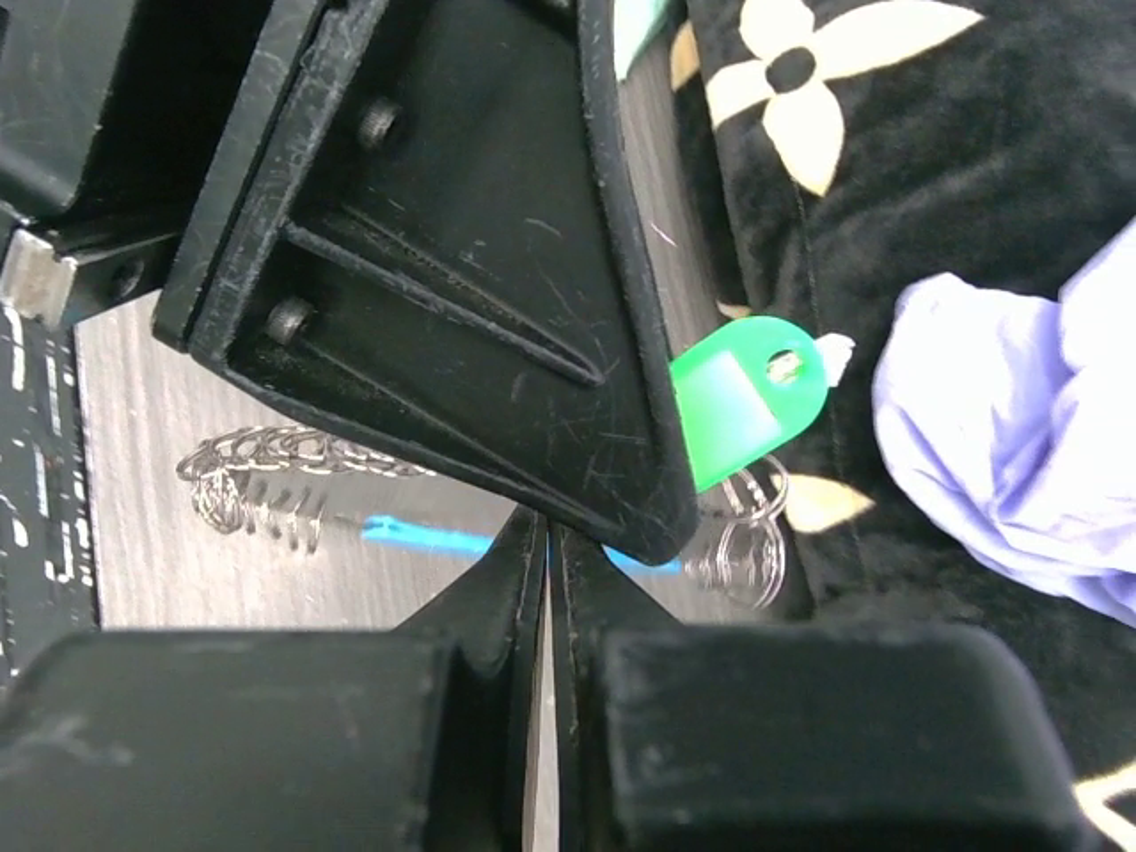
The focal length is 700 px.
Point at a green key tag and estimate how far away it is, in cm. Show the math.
Location: (751, 382)
Edge pixels: (709, 337), (775, 449)
Apparent size = sqrt((775 - 709)**2 + (449 - 337)**2) = 130 px
True size ~ 2.2 cm
Distance from the camera = focal length * true size / apparent size = 700 * 2.2 / 130 = 11.8 cm
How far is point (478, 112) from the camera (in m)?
0.089
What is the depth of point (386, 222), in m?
0.096
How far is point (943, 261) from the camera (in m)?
0.329
